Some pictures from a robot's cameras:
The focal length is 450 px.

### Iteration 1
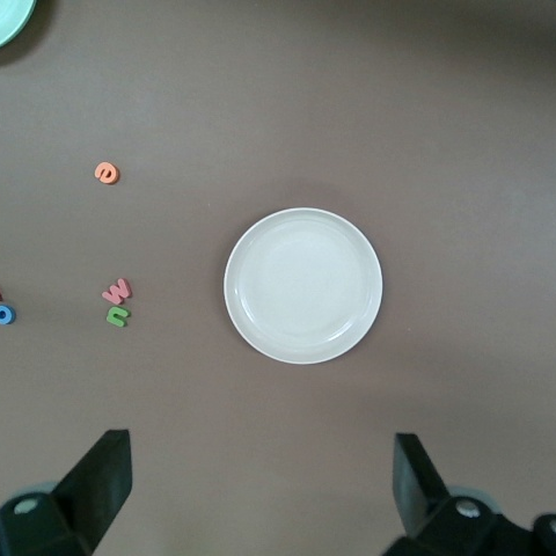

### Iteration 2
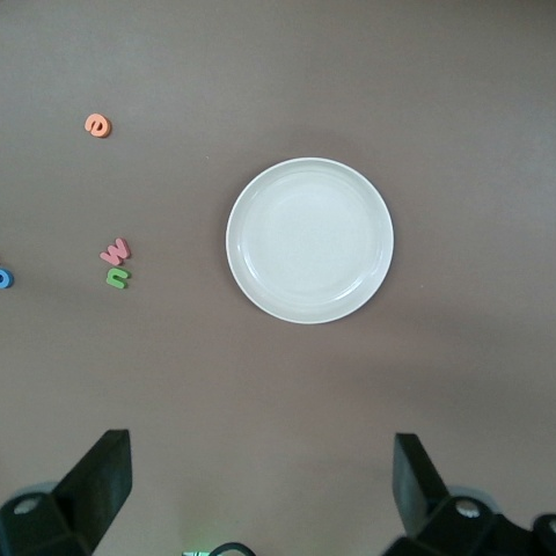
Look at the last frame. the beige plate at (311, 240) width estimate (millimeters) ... 201
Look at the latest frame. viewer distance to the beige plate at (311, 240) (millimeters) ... 551
